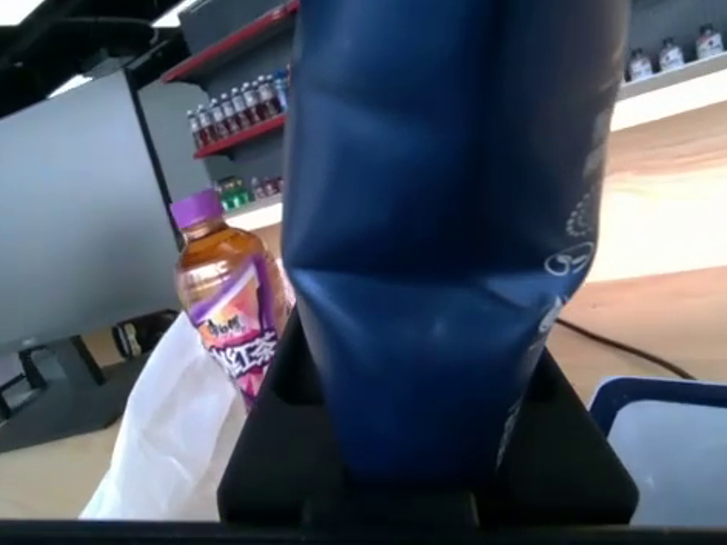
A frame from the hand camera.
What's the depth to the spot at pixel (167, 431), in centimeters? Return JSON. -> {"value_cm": 37}
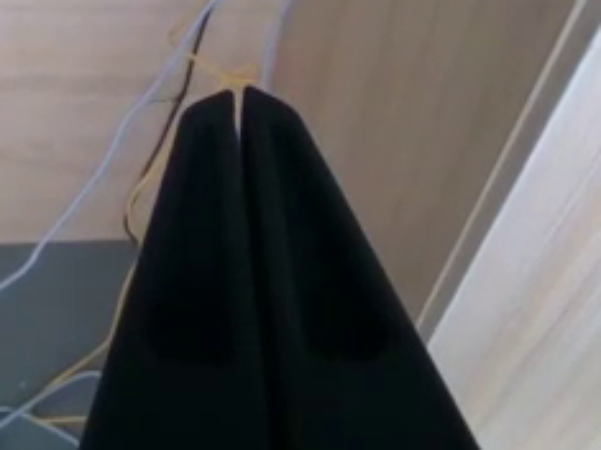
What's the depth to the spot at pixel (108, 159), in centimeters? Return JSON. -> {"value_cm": 109}
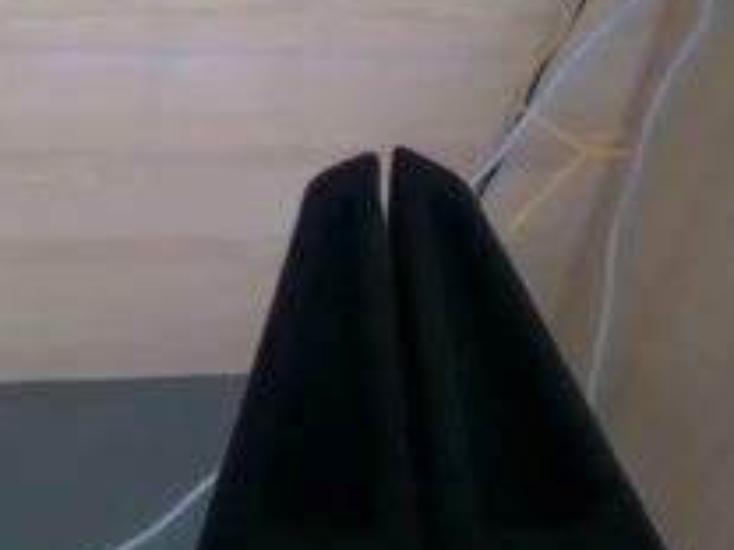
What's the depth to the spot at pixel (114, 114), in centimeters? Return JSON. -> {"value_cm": 96}
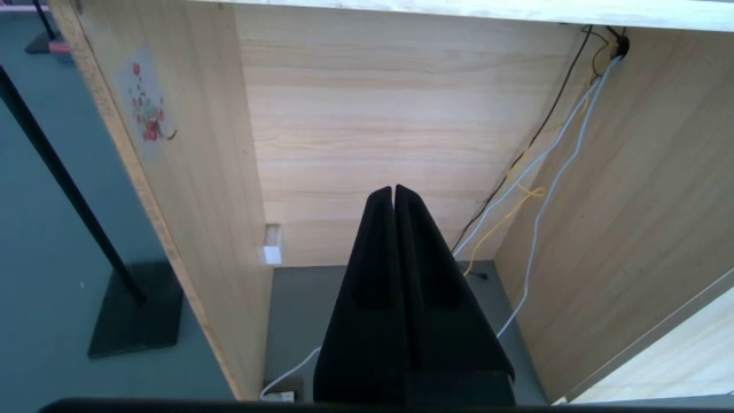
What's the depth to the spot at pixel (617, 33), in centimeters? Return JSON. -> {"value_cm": 75}
